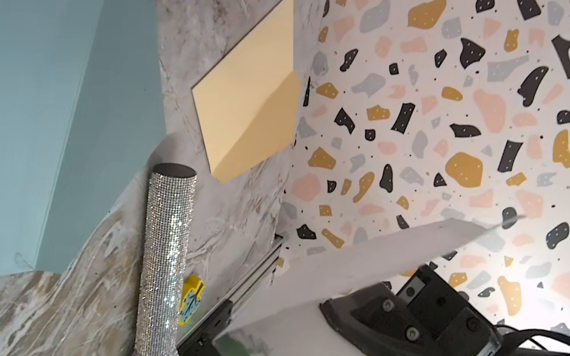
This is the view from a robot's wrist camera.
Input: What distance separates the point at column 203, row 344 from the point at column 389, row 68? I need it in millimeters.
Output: 506 millimeters
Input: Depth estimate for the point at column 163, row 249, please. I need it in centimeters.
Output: 35.2 centimeters
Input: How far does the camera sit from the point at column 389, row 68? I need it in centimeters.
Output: 65.3 centimeters
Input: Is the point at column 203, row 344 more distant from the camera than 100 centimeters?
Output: no
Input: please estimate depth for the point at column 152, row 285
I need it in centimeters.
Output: 36.4 centimeters
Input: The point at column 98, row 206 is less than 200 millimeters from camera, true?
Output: no
